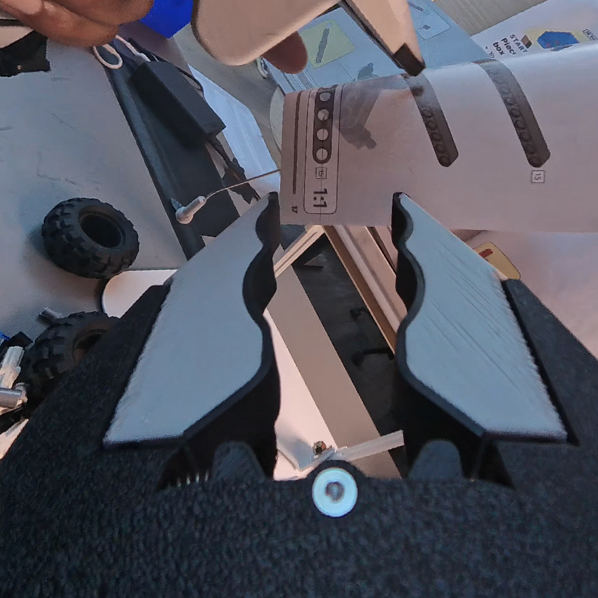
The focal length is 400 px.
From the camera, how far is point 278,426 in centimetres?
33.0

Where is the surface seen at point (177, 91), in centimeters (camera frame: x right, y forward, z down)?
(-13.8, 44.4, -24.5)

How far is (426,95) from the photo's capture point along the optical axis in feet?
0.440

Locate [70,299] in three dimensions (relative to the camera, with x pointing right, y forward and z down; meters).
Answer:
(-0.134, 0.256, -0.004)

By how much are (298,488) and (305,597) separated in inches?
0.44

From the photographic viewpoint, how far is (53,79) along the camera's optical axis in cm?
33.6

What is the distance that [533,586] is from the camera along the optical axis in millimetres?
47

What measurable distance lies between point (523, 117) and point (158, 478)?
148 mm

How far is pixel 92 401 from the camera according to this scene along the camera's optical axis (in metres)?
0.075

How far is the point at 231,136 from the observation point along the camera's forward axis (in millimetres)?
1234

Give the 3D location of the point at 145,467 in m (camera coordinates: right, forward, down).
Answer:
(-0.021, 0.065, 0.023)

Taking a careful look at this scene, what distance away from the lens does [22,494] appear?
64 millimetres

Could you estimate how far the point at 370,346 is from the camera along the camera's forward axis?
242.7cm

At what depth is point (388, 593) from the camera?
0.158 feet
